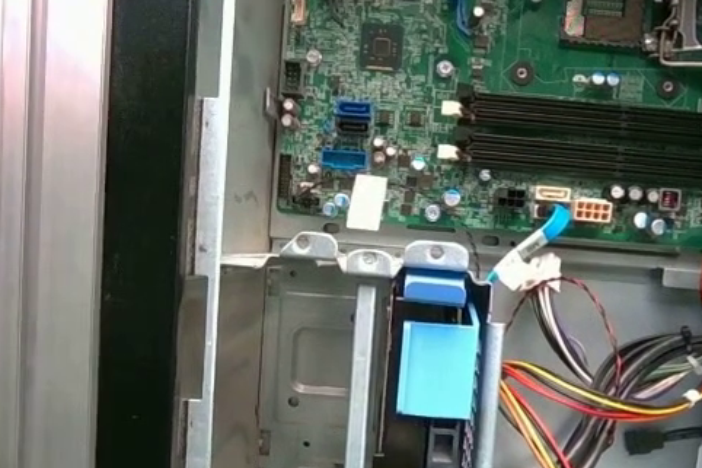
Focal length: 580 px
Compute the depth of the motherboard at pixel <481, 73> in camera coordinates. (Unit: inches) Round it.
11 inches

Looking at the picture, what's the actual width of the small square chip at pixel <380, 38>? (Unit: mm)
21 millimetres

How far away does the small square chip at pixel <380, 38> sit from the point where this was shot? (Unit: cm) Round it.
29 centimetres

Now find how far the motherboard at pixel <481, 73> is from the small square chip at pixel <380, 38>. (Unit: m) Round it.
0.05 metres

